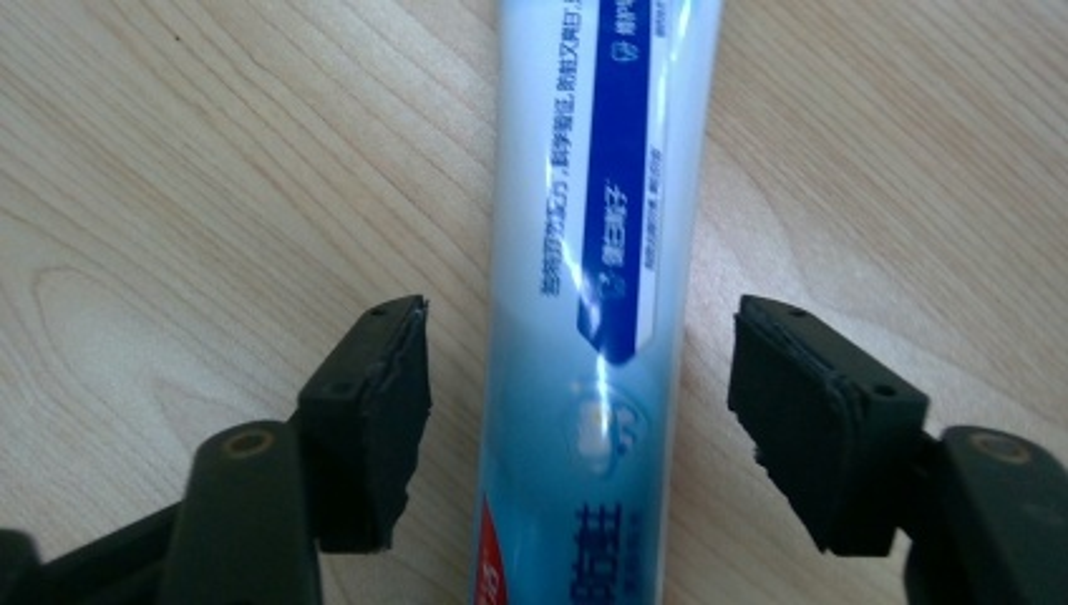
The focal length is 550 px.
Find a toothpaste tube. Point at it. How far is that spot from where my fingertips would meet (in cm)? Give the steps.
Where the fingertips would meet: pixel (576, 333), depth ≈ 11.2 cm
Toothpaste tube: pixel (605, 59), depth ≈ 10.4 cm
Forward = object depth - fingertip depth = 10.4 - 11.2 = -0.8 cm
Right of the fingertips ≈ 0.5 cm
Down from the fingertips ≈ -5.3 cm
Total distance = √(forward² + right² + down²) = √((-0.8)² + 0.5² + (-5.3)²) = 5.4 cm
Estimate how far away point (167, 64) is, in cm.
14.0
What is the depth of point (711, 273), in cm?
13.0
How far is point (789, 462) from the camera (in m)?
0.082
